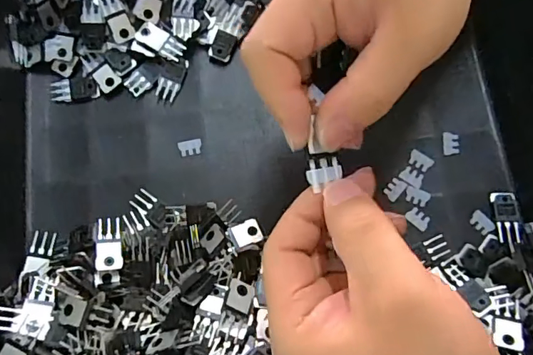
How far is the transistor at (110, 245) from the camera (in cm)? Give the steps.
Edges: (106, 219), (110, 273)
True size ≈ 3.4 cm
Apparent size = √((110 - 106)² + (273 - 219)²) = 54 px
Focal length ≈ 470 px
Distance from the camera = focal length × true size / apparent size = 470 × 3.4 / 54 = 29.6 cm
